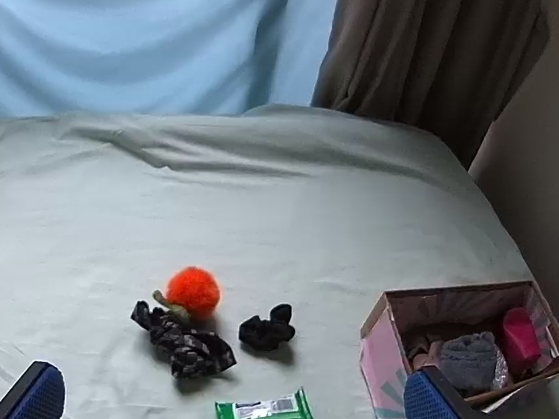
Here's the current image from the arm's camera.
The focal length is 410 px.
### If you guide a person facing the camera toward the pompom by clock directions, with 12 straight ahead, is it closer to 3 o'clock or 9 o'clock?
3 o'clock

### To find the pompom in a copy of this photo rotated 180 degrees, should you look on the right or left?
Right

